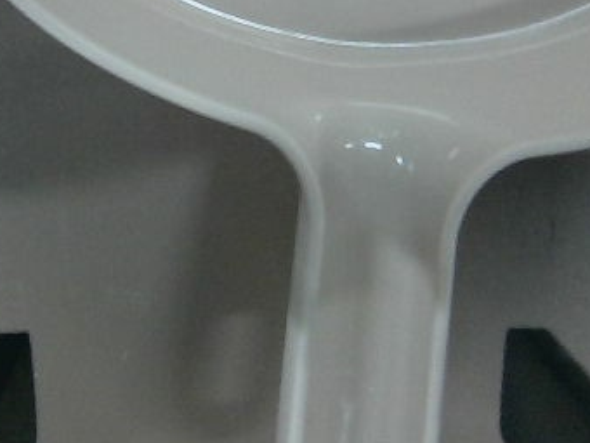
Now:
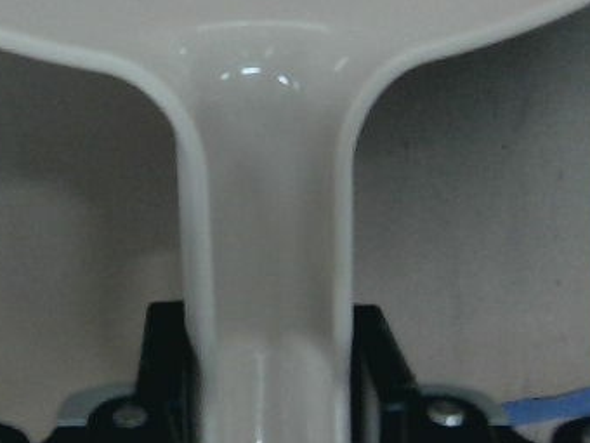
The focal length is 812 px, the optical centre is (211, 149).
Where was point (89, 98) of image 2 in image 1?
[261, 162]
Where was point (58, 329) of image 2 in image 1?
[210, 375]
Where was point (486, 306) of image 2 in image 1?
out of view
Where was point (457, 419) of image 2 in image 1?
on the gripper
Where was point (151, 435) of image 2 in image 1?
on the gripper
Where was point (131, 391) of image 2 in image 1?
on the gripper
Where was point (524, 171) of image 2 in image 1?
out of view
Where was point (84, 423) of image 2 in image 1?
on the gripper
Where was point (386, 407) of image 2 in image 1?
on the gripper
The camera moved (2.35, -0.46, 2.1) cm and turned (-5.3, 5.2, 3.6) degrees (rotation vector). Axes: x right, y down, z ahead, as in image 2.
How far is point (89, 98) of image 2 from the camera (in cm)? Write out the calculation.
Same point in image 1: (261, 162)
Lens distortion: small
Without the rotation = (261, 162) rotated by (5.3, -5.2, -3.6) degrees = (186, 86)
Parallax in x = 186 - 89 = 97 px
Pixels from centre = 186 - 211 = -25 px
Depth = (focal length * move right - pixels from centre * move ahead) / parallax = (812 * 2.35 - (-25) * 2.1) / 97 = (1908.2 - (-52.5)) / 97 = 1960.7 / 97 = 20.2 cm
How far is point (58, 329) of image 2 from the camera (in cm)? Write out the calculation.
Same point in image 1: (210, 375)
Lens distortion: small
Without the rotation = (210, 375) rotated by (5.3, -5.2, -3.6) degrees = (149, 298)
Parallax in x = 149 - 58 = 91 px
Pixels from centre = 149 - 211 = -62 px
Depth = (focal length * move right - pixels from centre * move ahead) / parallax = (812 * 2.35 - (-62) * 2.1) / 91 = (1908.2 - (-130.2)) / 91 = 2038.4 / 91 = 22.4 cm
